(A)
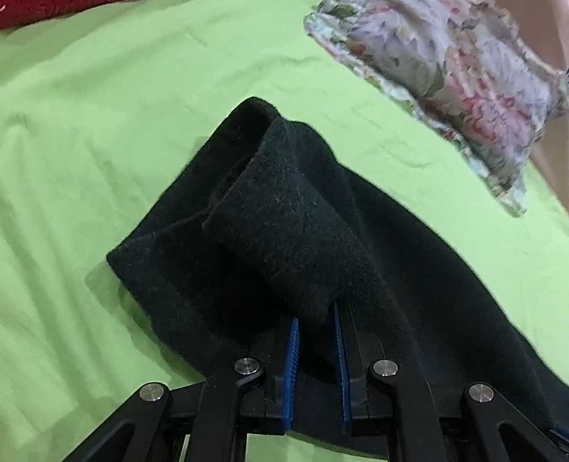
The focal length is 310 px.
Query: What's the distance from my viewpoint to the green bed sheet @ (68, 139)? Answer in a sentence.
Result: The green bed sheet @ (68, 139) is at a depth of 5.1 inches.
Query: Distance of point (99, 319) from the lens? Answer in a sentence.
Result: From where the picture was taken, point (99, 319) is about 4.3 inches away.
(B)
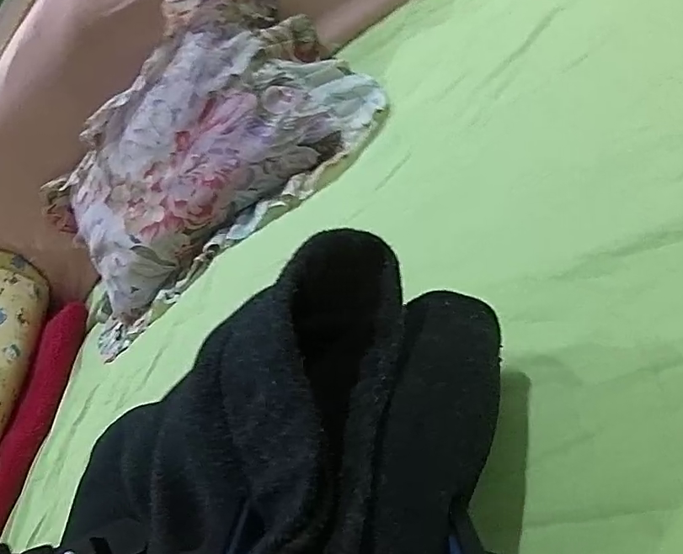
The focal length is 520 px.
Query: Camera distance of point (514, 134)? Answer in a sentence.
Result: The estimated depth of point (514, 134) from the camera is 10.5 inches.
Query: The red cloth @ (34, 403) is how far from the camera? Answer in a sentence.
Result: From the look of it, the red cloth @ (34, 403) is 25.6 inches from the camera.
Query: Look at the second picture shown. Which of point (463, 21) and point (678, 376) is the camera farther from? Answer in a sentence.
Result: Checking point (463, 21) against point (678, 376), the farther from the camera turns out to be point (463, 21).
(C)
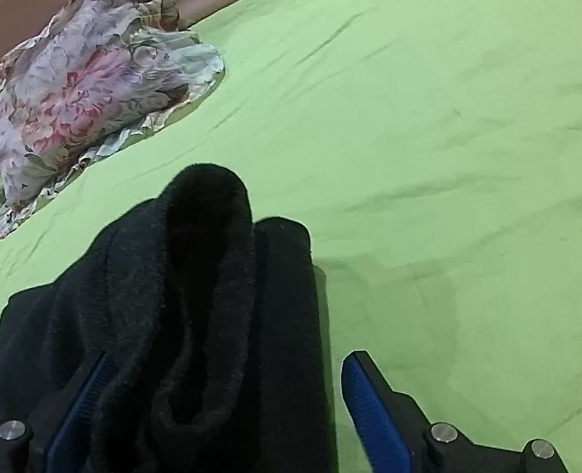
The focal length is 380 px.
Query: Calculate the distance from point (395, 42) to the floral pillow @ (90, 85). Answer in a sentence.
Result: The floral pillow @ (90, 85) lies at a distance from point (395, 42) of about 14.7 inches.
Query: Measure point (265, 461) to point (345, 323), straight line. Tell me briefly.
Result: Straight-line distance, point (265, 461) to point (345, 323): 2.7 inches.
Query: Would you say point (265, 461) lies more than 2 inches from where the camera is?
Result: Yep.
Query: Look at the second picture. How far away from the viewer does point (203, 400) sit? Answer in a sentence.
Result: From the lens, point (203, 400) is about 4.7 inches away.
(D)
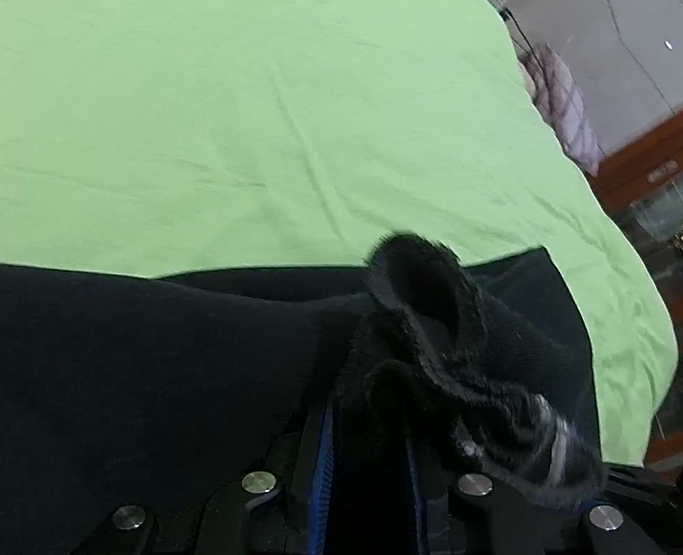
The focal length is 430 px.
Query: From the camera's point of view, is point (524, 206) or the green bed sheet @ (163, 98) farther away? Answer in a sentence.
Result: Between the green bed sheet @ (163, 98) and point (524, 206), the one lying at greater depth is point (524, 206).
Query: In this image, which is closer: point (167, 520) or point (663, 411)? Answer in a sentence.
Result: Of point (167, 520) and point (663, 411), the shallower in depth is point (167, 520).
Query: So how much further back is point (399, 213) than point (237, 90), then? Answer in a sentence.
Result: From the viewpoint, point (399, 213) is farther than point (237, 90) by approximately 1.3 inches.
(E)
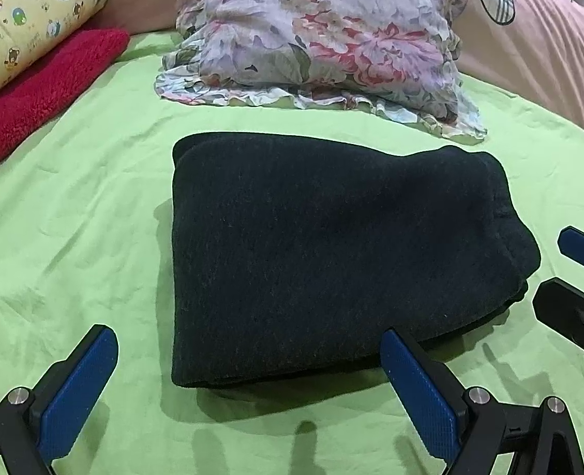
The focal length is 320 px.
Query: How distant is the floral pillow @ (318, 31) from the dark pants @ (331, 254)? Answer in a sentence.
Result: The segment joining the dark pants @ (331, 254) and the floral pillow @ (318, 31) has a length of 12.7 inches.
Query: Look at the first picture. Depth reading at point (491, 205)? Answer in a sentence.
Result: The distance between the lens and point (491, 205) is 15.0 inches.
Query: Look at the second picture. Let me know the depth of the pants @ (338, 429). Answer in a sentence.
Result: The range from the camera to the pants @ (338, 429) is 4.3 inches.
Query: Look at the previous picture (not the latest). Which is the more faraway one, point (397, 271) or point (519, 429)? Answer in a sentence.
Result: Comparing point (397, 271) with point (519, 429), the object at greater depth is point (397, 271).
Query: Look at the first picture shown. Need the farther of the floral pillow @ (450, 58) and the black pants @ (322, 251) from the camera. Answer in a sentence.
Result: In terms of distance to the camera, between the floral pillow @ (450, 58) and the black pants @ (322, 251) the larger belongs to the floral pillow.
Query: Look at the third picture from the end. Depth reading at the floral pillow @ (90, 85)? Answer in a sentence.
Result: The depth at the floral pillow @ (90, 85) is 16.3 inches.
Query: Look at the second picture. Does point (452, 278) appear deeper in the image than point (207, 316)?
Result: Nope.
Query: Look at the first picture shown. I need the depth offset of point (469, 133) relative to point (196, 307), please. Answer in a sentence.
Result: Along the depth axis, point (469, 133) lies beyond point (196, 307) by 10.5 inches.
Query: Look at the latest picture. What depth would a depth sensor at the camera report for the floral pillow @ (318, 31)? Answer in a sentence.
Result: The range from the camera to the floral pillow @ (318, 31) is 13.5 inches.
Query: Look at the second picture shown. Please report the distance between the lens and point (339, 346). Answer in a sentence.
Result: The estimated depth of point (339, 346) from the camera is 4.9 inches.
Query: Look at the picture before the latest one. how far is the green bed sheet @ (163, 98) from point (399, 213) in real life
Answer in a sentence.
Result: The green bed sheet @ (163, 98) lies at a distance from point (399, 213) of about 5.0 inches.
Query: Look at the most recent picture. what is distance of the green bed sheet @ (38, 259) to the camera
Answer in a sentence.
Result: The distance from the camera to the green bed sheet @ (38, 259) is 6.8 inches.
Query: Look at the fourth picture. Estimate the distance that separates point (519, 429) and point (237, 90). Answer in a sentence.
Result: The vector from point (519, 429) to point (237, 90) has a length of 7.1 inches.
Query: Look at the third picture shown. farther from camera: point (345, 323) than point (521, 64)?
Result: Nope.
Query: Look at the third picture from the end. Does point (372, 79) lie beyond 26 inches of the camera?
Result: Nope.
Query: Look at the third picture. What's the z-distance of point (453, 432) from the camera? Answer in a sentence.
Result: Point (453, 432) lies at roughly 2.9 inches from the camera.
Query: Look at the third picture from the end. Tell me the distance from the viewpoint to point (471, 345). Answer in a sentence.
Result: From the look of it, point (471, 345) is 4.9 inches from the camera.
